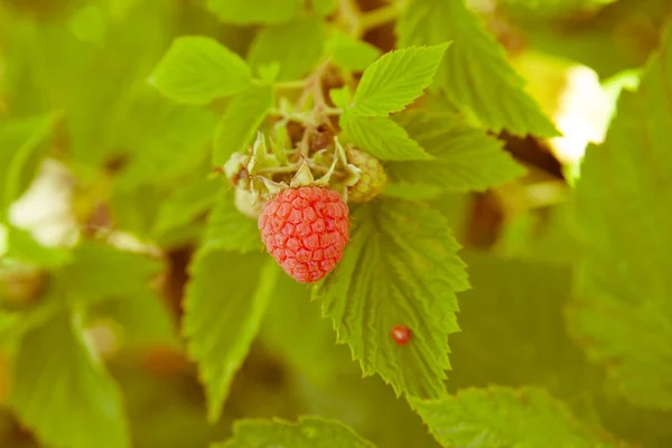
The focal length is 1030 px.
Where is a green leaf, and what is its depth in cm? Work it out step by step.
Position in the image: (398, 295)
Opposite edges: (393, 201), (402, 391)
Size in pixels = sqrt((402 - 393)**2 + (391 - 201)**2) = 190 px
Actual size ~ 4.3 cm
Distance = focal length * actual size / size in pixels = 1030 * 4.3 / 190 = 23.3 cm
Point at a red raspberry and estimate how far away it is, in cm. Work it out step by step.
Position in the image: (306, 231)
Opposite edges: (300, 188), (311, 281)
Size in pixels = sqrt((311 - 300)**2 + (281 - 188)**2) = 94 px
Actual size ~ 2.0 cm
Distance = focal length * actual size / size in pixels = 1030 * 2.0 / 94 = 21.9 cm
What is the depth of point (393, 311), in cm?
23.2
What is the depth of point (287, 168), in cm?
22.8
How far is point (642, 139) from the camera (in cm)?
29.7
